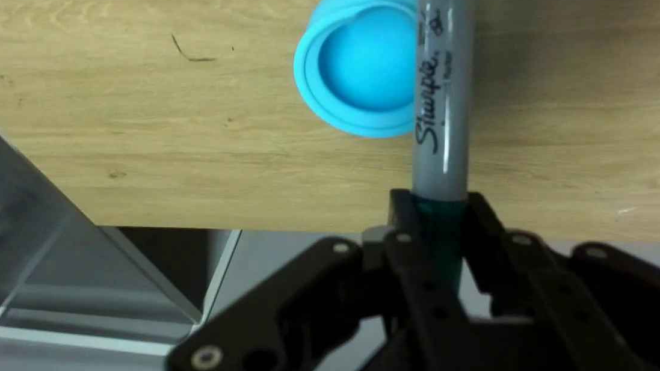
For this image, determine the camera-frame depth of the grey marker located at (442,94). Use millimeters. 149 millimeters
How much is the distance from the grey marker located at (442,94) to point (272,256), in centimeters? 105.9 centimeters
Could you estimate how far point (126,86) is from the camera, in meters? 0.434 meters
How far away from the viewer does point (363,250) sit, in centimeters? 12.7 centimeters
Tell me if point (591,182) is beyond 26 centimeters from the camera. yes
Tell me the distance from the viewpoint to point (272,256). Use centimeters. 116.8 centimeters
